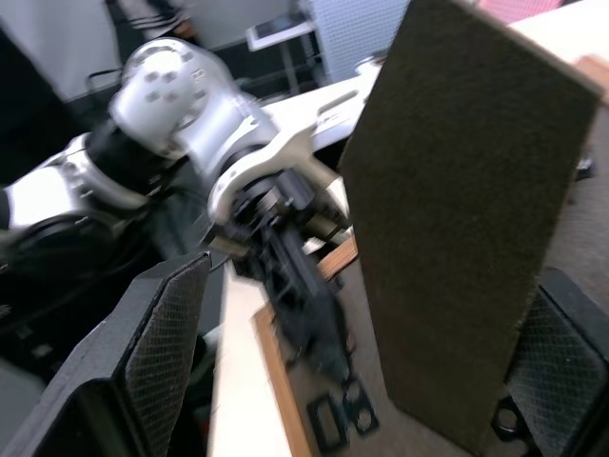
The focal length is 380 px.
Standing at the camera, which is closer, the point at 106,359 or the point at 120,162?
the point at 106,359

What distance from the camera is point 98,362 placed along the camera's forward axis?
0.196ft

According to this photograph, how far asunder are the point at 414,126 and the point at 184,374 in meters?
0.07

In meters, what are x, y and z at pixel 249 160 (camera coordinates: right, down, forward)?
(-0.027, -0.037, 0.204)

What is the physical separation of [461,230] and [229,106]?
18.8 cm

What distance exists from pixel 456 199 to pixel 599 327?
1.29 inches

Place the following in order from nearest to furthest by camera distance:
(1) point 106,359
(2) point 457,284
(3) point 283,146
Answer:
(1) point 106,359 < (2) point 457,284 < (3) point 283,146

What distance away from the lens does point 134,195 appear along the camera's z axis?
0.915 feet

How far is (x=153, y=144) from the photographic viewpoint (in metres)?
0.25

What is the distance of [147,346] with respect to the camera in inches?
2.63

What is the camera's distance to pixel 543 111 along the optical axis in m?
0.06

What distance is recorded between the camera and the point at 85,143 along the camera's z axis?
268 mm

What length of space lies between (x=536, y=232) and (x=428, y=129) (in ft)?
0.09

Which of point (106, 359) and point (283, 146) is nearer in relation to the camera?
point (106, 359)

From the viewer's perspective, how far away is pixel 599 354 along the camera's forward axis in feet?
0.21

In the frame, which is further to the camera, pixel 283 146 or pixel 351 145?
pixel 283 146

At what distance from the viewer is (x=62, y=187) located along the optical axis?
0.860 ft

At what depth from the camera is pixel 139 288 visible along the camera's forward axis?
0.248 ft

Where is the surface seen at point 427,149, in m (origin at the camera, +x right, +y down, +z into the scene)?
(0.026, -0.016, 0.076)

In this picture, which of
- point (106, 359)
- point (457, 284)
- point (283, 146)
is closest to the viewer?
point (106, 359)

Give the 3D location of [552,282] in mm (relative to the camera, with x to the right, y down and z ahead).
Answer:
(50, 11, 74)

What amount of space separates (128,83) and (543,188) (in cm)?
24.6

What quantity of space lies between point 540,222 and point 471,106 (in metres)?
0.02
